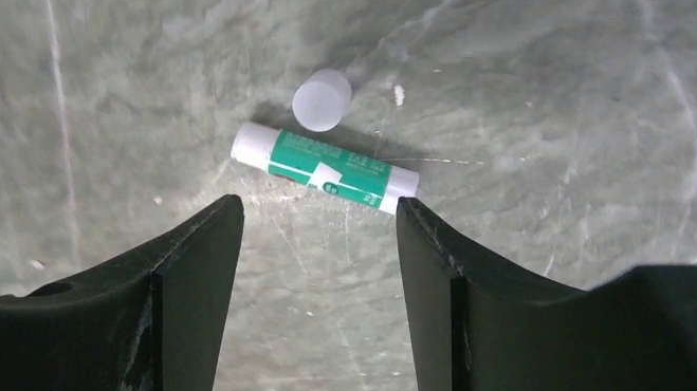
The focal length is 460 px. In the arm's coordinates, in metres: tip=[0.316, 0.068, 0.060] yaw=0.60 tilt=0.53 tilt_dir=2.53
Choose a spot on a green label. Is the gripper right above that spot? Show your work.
Green label: pixel (308, 161)
Going straight down, the gripper lands at: (342, 160)
Error right in the image: about -0.013 m
Error up in the image: about 0.000 m
Image right, in the arm's axes = (cos(yaw), sin(yaw)) = (cos(0.60), sin(0.60)) = (0.825, 0.565)
Image up, in the arm's axes = (-sin(yaw), cos(yaw)) = (-0.565, 0.825)
Move = error right * image right + error up * image up = -0.013 * (0.825, 0.565) + 0.000 * (-0.565, 0.825) = (-0.011, -0.007) m
Goal = tip + move = (0.316, 0.068) + (-0.011, -0.007) = (0.305, 0.061) m
Distance to move = sqrt((-0.011)^2 + (-0.007)^2) = 0.013 m
Lined up (within 0.02 m)? 0.013 < 0.02, so yes
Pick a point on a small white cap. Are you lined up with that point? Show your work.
Small white cap: pixel (255, 136)
Going straight down, the gripper lands at: (342, 160)
Error right in the image: about -0.037 m
Error up in the image: about 0.007 m
Image right, in the arm's axes = (cos(yaw), sin(yaw)) = (cos(0.60), sin(0.60)) = (0.825, 0.565)
Image up, in the arm's axes = (-sin(yaw), cos(yaw)) = (-0.565, 0.825)
Move = error right * image right + error up * image up = -0.037 * (0.825, 0.565) + 0.007 * (-0.565, 0.825) = (-0.034, -0.015) m
Goal = tip + move = (0.316, 0.068) + (-0.034, -0.015) = (0.282, 0.053) m
Distance to move = sqrt((-0.034)^2 + (-0.015)^2) = 0.037 m
Lined up (within 0.02 m)? 0.037 >= 0.02, so no
